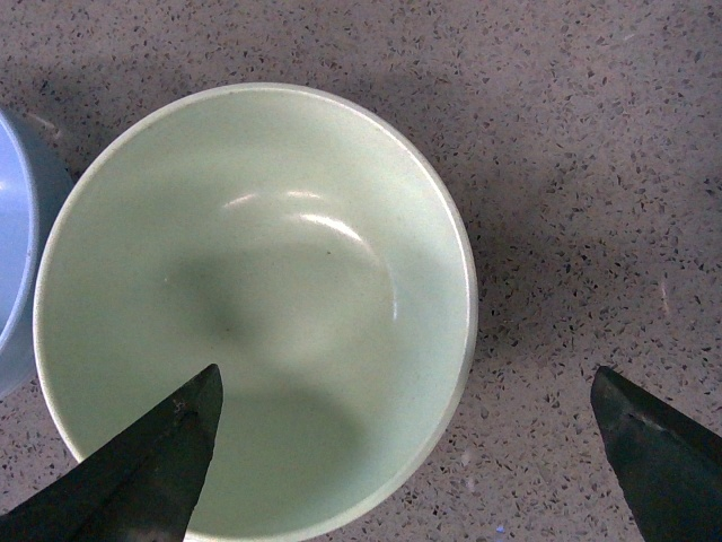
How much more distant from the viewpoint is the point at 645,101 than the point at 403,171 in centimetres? 4.4 centimeters
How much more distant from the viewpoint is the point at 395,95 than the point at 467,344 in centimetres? 7.2 centimeters
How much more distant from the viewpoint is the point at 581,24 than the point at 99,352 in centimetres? 3.4 centimeters
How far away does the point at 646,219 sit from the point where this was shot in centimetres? 17.1 centimeters
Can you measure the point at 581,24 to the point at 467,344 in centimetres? 15.2 centimeters
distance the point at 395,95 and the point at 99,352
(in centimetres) 15.0 centimeters
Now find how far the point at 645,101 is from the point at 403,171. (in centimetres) 11.6 centimeters
